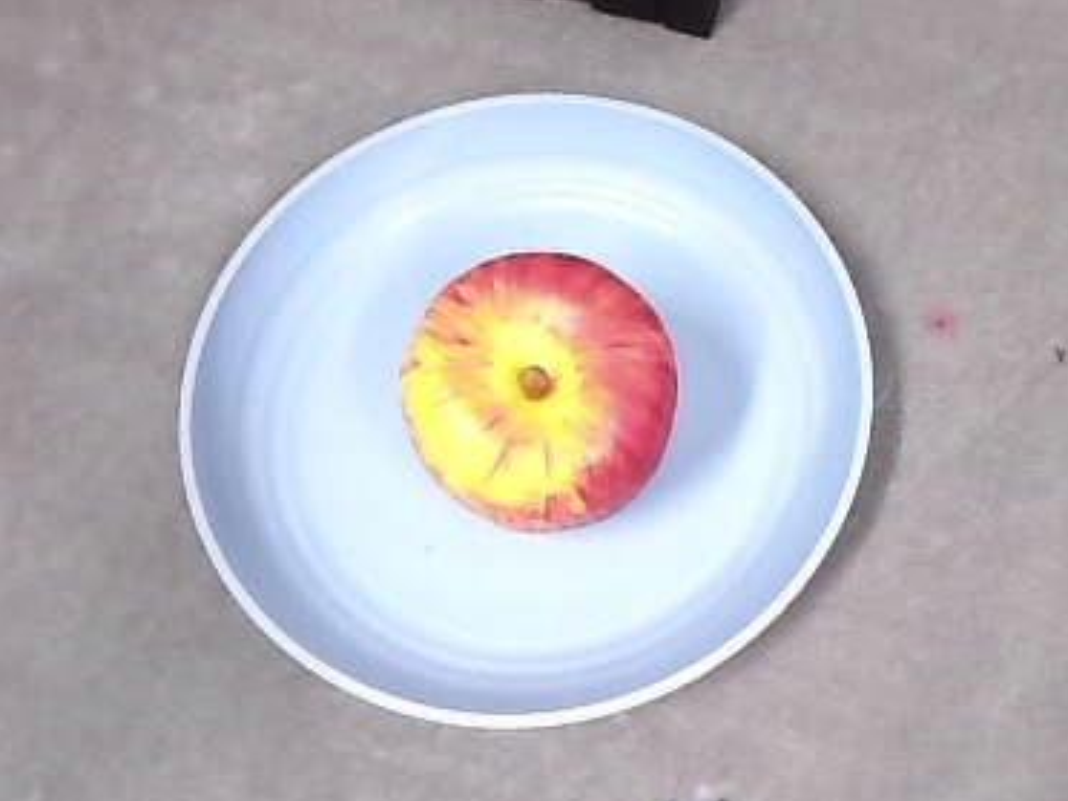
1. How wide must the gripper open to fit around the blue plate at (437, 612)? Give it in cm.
Roughly 19.8 centimetres.
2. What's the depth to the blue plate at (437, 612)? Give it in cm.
Roughly 38.0 centimetres.
